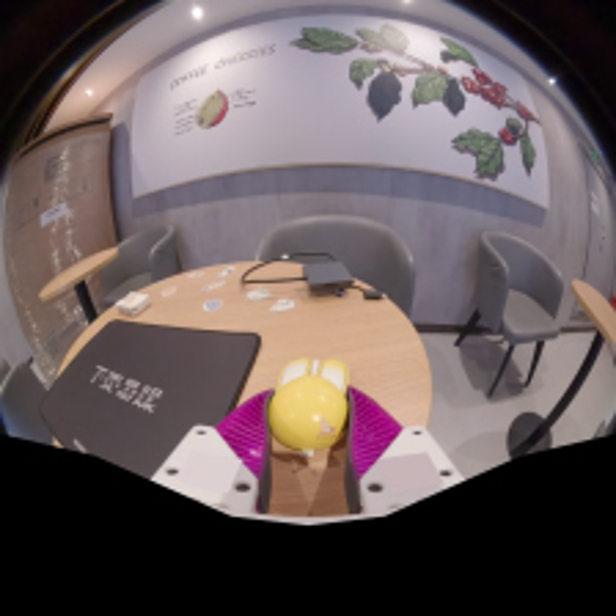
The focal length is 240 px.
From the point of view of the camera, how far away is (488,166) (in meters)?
0.862

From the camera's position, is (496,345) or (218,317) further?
(496,345)

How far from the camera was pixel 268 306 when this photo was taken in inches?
13.94

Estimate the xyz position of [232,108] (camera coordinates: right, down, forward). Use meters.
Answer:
(-0.432, -1.128, 0.950)

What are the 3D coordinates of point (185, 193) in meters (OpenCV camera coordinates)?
(-0.808, -0.746, 1.307)

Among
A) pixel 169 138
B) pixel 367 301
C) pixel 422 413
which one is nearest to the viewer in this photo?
pixel 422 413

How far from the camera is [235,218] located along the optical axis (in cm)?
136.3

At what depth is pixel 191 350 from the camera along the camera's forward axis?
26.0cm

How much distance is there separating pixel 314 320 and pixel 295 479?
210 millimetres

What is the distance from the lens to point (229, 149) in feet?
3.628

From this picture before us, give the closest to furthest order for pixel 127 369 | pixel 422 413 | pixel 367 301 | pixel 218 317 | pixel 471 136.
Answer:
pixel 422 413, pixel 127 369, pixel 218 317, pixel 367 301, pixel 471 136

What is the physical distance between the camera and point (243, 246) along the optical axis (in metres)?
1.454

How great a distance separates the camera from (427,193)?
1.088m

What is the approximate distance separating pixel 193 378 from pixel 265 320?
0.428ft

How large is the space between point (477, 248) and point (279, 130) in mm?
1336

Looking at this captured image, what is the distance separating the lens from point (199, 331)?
0.293m

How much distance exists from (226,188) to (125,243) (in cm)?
90.1

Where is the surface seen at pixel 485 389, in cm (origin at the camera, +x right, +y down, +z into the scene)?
(103.3, 47.8, 105.2)

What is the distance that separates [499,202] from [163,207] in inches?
87.29

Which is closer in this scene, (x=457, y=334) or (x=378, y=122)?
(x=378, y=122)

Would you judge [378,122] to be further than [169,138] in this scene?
No

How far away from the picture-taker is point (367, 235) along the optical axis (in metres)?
1.046

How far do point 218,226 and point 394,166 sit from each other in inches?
43.60
